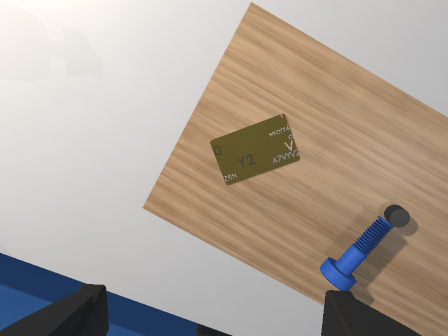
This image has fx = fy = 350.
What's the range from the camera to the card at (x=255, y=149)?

Estimated at 38.3 centimetres.

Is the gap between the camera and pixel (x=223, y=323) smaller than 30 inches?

yes

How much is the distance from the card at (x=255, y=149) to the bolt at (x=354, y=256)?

approx 15.6 centimetres

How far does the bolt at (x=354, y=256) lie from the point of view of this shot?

The camera is 37.9 centimetres from the bolt at (x=354, y=256).

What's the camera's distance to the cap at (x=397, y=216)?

38.0 centimetres, roughly.

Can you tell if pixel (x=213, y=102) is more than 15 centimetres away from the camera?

yes

